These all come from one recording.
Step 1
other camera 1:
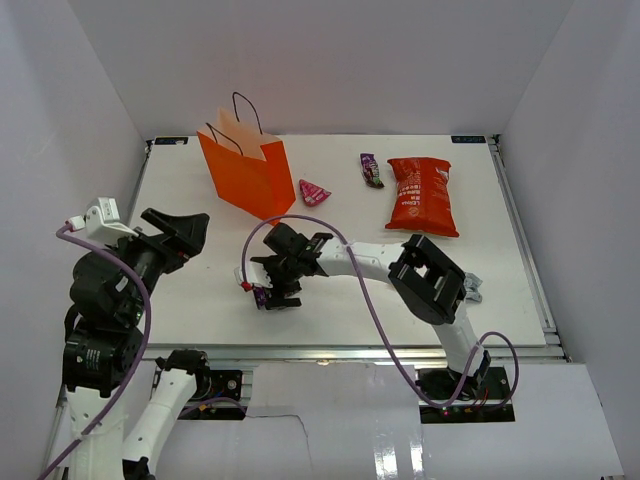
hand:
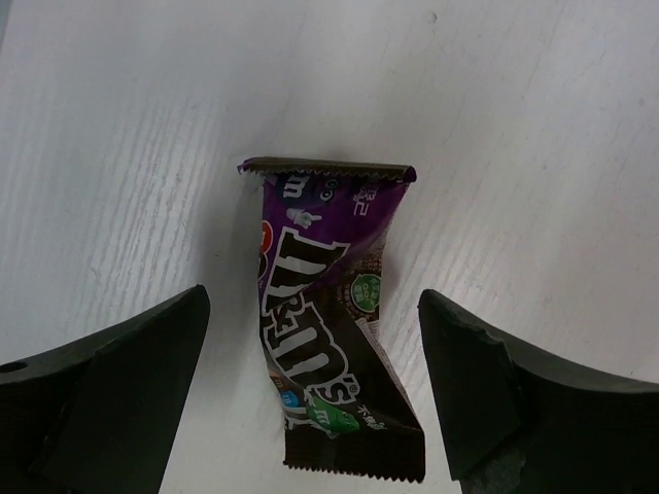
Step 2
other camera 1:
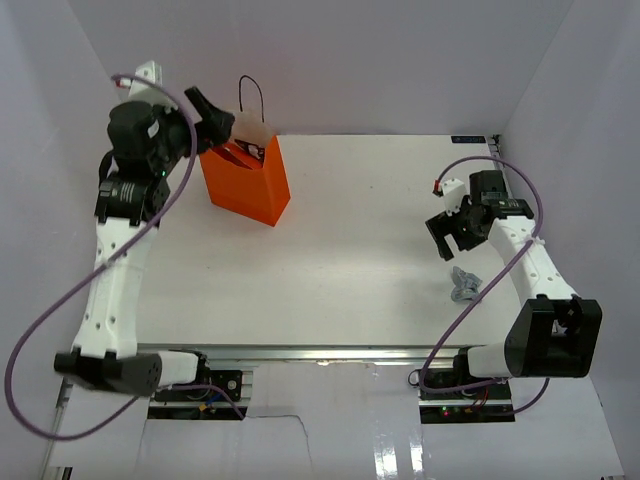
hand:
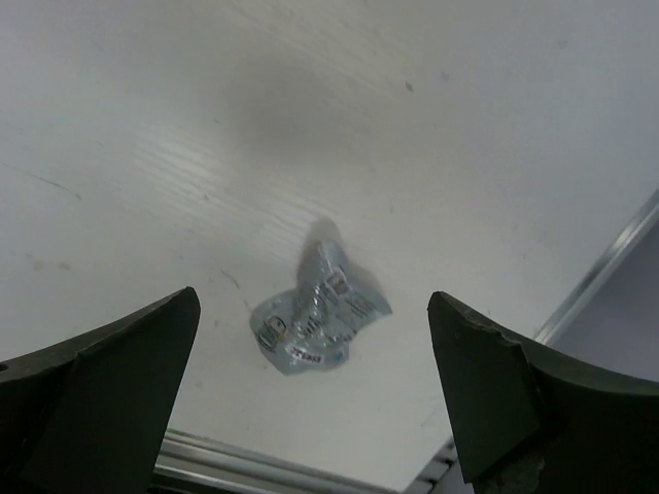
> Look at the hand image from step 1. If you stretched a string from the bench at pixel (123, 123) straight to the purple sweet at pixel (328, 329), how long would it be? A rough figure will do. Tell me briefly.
About 4 inches.
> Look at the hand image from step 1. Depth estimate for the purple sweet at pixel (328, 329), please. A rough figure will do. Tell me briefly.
5 inches from the camera.
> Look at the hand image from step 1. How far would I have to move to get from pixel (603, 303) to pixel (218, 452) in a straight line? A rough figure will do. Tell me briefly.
approx 7 inches
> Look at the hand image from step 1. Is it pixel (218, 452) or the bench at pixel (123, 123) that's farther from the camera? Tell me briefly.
Looks like pixel (218, 452).
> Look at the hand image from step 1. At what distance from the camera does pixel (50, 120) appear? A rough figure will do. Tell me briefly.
Estimated at 6 inches.
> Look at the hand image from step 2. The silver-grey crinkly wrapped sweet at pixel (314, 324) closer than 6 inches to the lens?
No.
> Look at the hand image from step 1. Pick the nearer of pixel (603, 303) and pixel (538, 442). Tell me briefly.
Pixel (538, 442), by the look of it.
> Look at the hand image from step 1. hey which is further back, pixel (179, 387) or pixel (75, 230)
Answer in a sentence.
Pixel (75, 230), it's more distant.
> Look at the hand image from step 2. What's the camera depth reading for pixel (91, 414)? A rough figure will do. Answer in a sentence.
Its depth is about 3 inches.
